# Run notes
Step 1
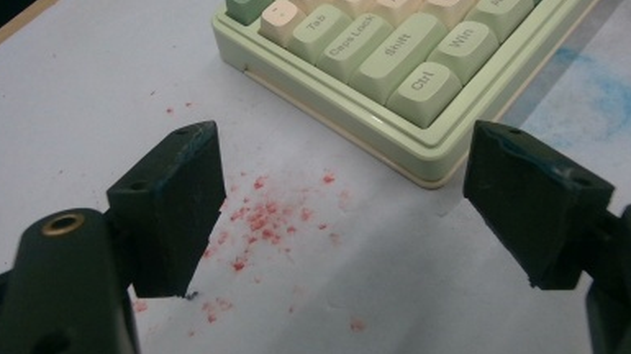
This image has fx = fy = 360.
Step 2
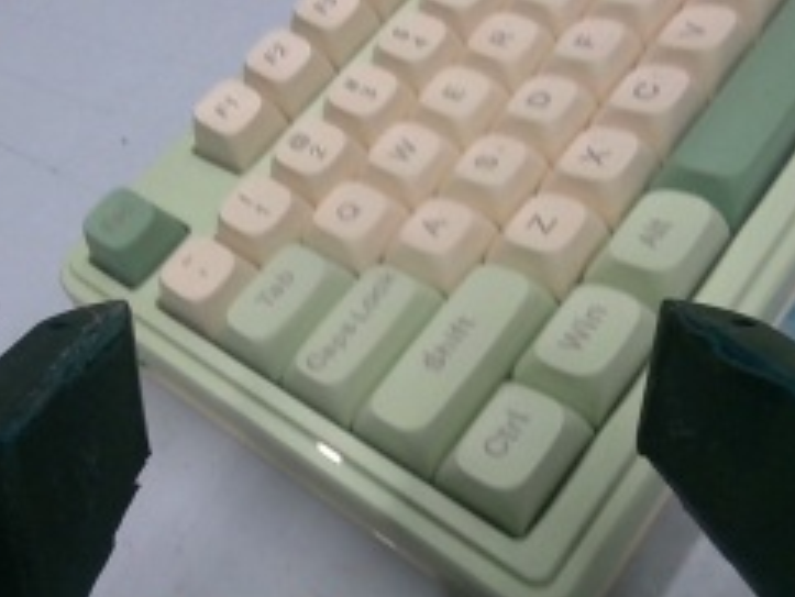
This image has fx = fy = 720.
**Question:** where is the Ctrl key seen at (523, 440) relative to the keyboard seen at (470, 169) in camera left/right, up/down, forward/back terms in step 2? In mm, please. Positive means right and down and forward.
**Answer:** (4, 53, -30)

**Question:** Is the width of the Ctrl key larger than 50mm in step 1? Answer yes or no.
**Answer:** no

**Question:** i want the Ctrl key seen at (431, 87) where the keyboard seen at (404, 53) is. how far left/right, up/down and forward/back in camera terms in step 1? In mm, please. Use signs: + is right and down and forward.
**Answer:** (-8, -15, 10)

